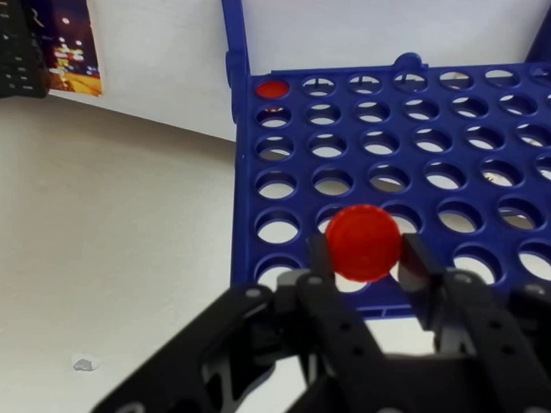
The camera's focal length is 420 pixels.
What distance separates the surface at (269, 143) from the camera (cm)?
28.2

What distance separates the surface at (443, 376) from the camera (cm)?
8.9

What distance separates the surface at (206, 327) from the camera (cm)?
10.4

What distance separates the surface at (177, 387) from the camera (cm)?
8.6

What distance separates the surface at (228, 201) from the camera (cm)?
44.8

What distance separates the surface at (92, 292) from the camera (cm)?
34.8

